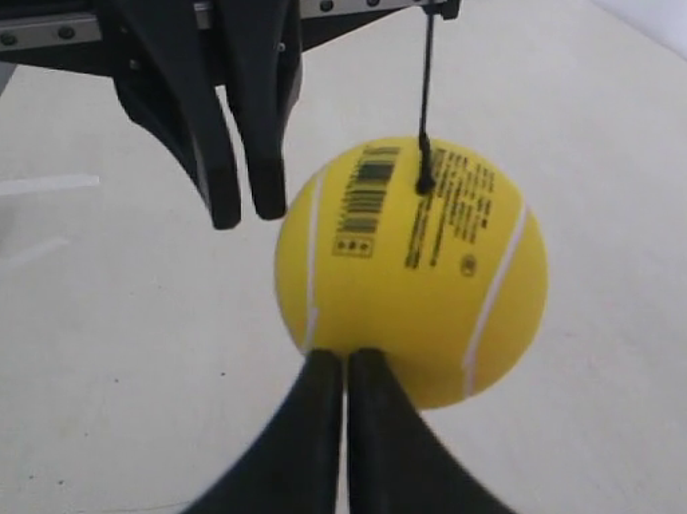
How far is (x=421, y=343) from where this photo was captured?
0.119m

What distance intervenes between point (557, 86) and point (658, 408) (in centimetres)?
39.6

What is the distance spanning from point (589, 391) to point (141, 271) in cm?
26.9

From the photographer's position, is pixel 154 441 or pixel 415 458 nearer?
pixel 415 458

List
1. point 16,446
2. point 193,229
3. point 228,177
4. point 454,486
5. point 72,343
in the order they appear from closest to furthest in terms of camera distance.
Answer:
point 454,486 → point 228,177 → point 16,446 → point 72,343 → point 193,229

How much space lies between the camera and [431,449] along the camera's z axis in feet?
0.278

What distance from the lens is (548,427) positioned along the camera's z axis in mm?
321

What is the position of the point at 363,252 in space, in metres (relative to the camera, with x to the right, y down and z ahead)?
(0.004, -0.001, 0.120)

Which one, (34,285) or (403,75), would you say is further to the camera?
(403,75)

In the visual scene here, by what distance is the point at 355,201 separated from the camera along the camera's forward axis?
126 mm

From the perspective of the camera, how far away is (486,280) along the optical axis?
121mm

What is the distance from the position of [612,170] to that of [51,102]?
491 millimetres

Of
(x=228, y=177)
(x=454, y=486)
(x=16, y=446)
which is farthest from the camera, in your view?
(x=16, y=446)

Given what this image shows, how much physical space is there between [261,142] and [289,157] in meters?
0.375

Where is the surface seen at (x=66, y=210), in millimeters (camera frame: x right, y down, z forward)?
(-194, -33, 467)

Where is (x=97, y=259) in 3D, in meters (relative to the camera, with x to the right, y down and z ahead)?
(-0.157, 0.001, 0.426)

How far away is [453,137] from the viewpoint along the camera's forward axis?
553mm

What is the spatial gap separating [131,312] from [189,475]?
119 millimetres

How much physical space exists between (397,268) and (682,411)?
0.273 m

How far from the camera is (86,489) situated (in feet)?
0.982

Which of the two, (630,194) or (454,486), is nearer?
(454,486)

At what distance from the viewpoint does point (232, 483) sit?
0.076 metres

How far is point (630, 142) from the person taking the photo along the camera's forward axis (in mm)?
549
